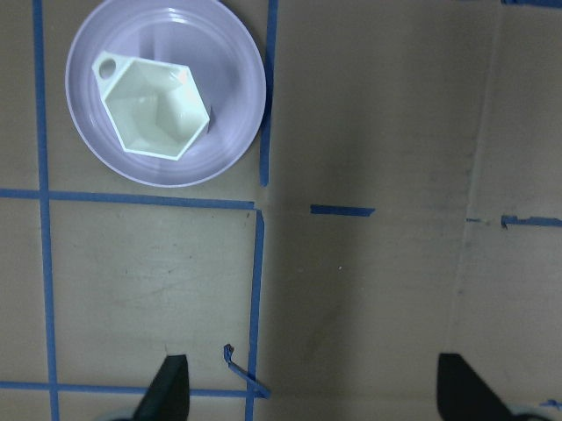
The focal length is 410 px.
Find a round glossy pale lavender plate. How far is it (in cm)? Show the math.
Position in the image: (198, 34)
Edge pixels: (66, 93), (264, 93)
Apparent size = 264 - 66 = 198 px
Real size: about 19.9 cm
Distance from the camera = focal length * real size / apparent size = 410 * 19.9 / 198 = 41.2 cm
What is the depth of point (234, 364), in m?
0.498
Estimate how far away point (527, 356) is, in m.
0.510
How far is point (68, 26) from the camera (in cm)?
41.7
